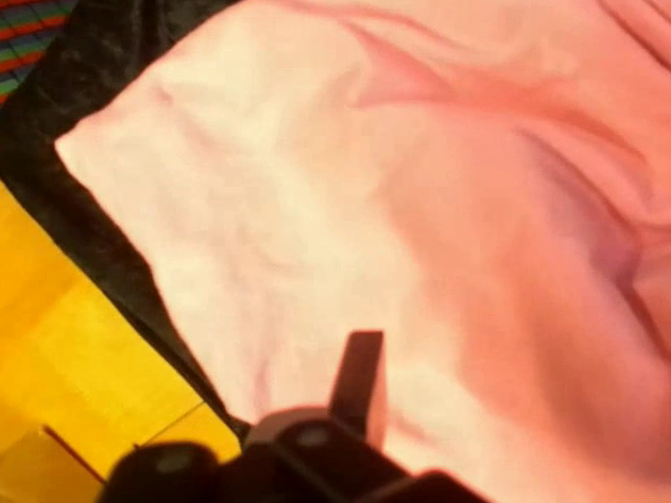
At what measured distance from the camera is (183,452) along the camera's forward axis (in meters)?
0.112

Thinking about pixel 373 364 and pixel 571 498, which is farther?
pixel 571 498

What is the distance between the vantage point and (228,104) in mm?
220

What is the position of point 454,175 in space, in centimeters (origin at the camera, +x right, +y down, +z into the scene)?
(2.9, -1.8, 18.6)

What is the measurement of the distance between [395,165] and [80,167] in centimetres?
10.7

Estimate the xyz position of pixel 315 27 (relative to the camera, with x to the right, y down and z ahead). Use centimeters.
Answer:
(-0.5, -5.9, 20.6)

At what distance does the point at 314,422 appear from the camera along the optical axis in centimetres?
11.9

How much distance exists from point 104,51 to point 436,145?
0.154 m

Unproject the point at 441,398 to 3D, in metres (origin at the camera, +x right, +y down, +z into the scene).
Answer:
(0.024, 0.034, 0.179)

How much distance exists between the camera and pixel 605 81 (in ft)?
0.597

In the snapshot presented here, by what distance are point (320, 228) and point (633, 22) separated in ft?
0.310

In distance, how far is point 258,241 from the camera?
0.222 m

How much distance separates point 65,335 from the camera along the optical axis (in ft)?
1.273

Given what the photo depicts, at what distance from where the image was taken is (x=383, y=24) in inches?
7.93

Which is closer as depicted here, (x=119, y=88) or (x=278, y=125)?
(x=278, y=125)

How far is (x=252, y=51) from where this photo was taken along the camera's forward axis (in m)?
0.214

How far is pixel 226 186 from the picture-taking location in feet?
0.743

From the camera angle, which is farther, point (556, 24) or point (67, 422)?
point (67, 422)

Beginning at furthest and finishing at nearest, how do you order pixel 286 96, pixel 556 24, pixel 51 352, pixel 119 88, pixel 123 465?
pixel 51 352 > pixel 119 88 > pixel 286 96 > pixel 556 24 > pixel 123 465

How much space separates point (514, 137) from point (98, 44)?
0.172 metres

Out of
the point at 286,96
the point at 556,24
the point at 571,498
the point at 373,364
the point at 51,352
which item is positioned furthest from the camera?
the point at 51,352

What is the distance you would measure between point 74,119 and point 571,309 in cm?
22.1

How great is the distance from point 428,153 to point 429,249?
0.024m
